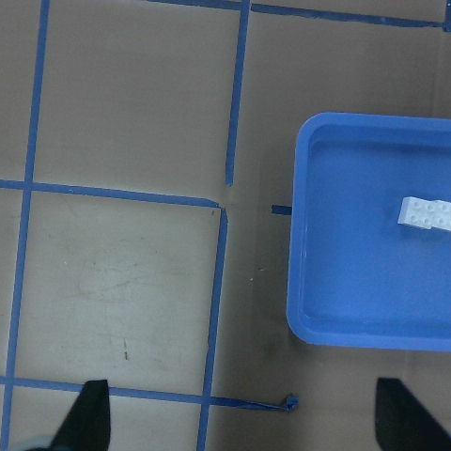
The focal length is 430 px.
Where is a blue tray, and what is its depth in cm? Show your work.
Location: (376, 282)
Opposite edges: (397, 347), (409, 117)
Apparent size = √((409 − 397)² + (347 − 117)²) = 230 px
True size ≈ 26.1 cm
Distance = focal length × true size ÷ apparent size = 430 × 26.1 ÷ 230 = 48.8 cm
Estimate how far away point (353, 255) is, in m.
0.525
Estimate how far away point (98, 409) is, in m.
0.131
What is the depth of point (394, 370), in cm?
52.6
